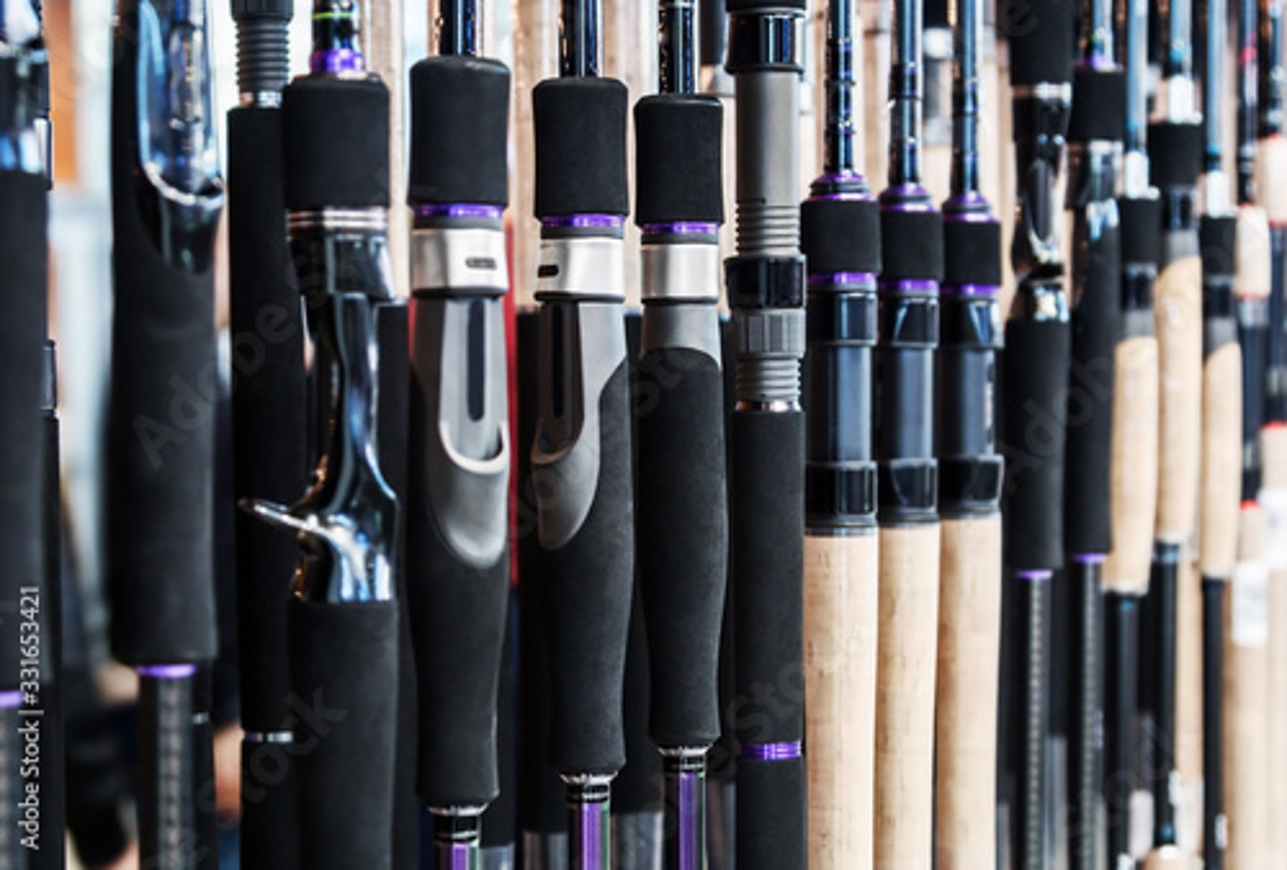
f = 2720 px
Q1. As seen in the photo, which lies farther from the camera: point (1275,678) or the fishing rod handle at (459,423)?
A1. Point (1275,678).

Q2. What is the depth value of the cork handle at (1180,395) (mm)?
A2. 1032 mm.

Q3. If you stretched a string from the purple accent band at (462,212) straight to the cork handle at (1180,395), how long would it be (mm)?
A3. 371 mm.

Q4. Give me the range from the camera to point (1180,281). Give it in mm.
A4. 1035 mm.

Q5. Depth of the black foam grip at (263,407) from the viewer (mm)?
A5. 791 mm.

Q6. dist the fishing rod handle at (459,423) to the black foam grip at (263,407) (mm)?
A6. 63 mm.

